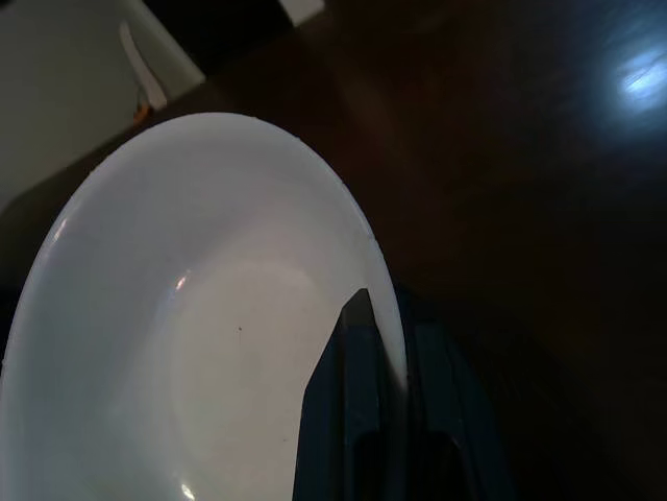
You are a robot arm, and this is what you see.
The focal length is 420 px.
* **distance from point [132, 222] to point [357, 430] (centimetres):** 11
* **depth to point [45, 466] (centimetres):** 14
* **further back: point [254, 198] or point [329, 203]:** point [254, 198]
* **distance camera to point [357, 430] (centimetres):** 7
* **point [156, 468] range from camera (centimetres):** 14
